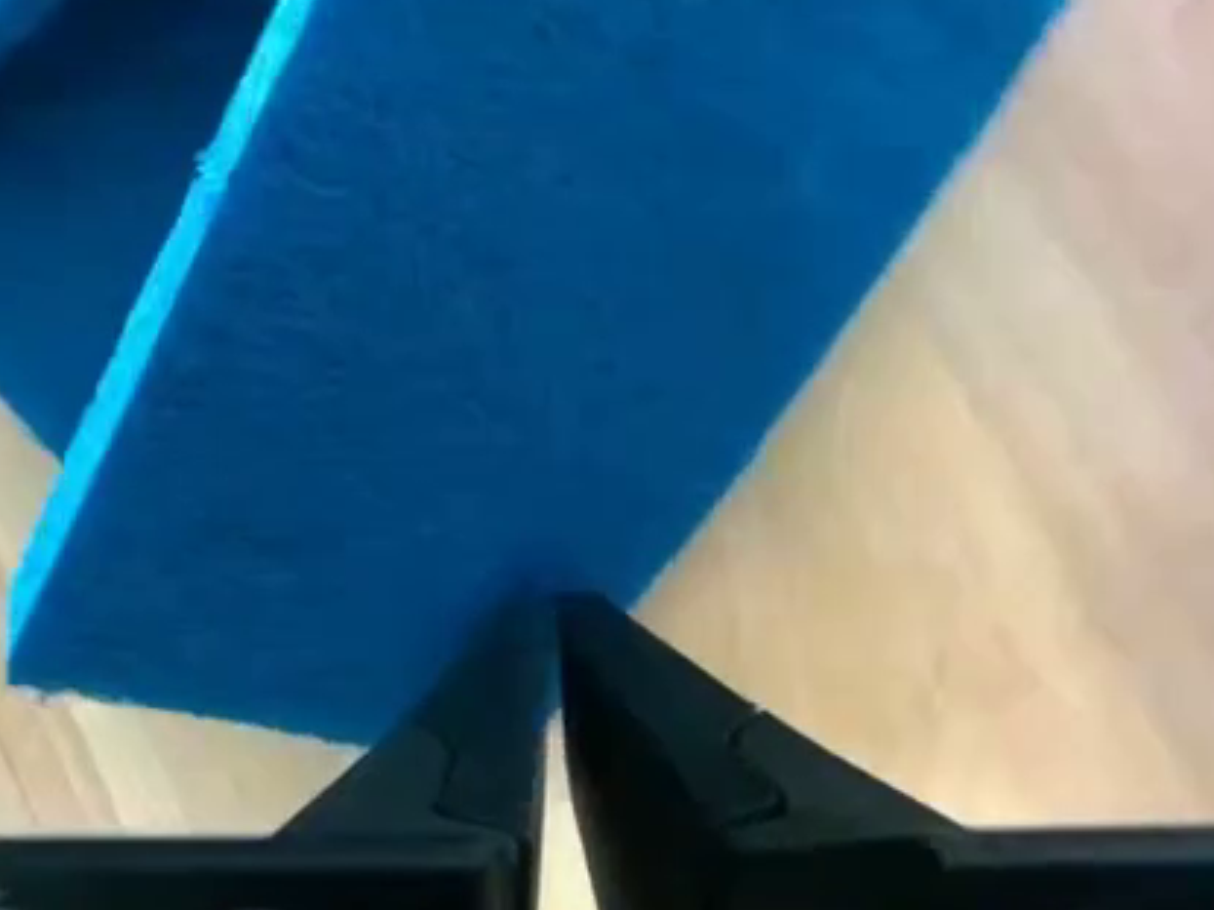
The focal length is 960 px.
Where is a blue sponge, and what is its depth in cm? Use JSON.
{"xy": [574, 168], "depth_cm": 8.2}
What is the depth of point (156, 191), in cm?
11.4
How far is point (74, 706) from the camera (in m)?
0.15
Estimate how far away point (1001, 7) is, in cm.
8.3
